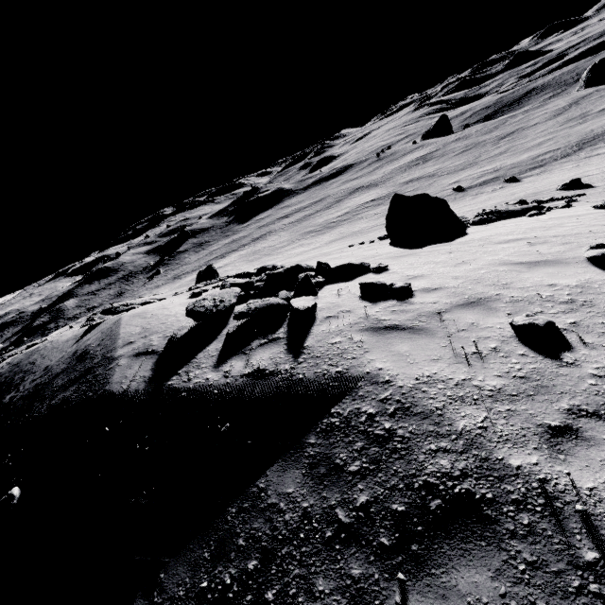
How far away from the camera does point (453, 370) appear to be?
161 inches

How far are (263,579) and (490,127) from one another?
3739 inches

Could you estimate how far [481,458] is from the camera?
3.00 meters

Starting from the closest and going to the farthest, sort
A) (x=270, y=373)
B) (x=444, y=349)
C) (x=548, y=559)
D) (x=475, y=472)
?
(x=548, y=559) → (x=475, y=472) → (x=444, y=349) → (x=270, y=373)

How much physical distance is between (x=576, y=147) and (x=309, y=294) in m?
45.3

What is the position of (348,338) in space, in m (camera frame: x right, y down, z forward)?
(0.83, 0.66, 5.46)

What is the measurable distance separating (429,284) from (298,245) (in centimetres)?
4068

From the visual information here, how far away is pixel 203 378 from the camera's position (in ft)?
18.5

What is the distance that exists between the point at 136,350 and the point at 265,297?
12.2 ft

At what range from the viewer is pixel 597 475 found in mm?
2594

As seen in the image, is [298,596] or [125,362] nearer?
[298,596]

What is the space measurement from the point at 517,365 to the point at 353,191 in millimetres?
80225

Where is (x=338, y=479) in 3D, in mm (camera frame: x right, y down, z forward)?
(413, 2010, 3430)

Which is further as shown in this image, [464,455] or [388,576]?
[464,455]

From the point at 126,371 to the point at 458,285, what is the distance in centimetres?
769

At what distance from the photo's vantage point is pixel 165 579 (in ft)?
11.1

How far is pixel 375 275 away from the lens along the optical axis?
28.5 ft

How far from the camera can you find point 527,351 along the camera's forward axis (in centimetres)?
416

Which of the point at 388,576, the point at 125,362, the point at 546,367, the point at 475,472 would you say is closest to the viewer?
the point at 388,576

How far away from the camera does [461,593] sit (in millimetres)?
2346

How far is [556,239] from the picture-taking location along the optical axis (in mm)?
8398

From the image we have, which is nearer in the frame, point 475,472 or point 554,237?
point 475,472

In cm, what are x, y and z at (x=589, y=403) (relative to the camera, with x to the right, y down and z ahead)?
(307, 108, 323)
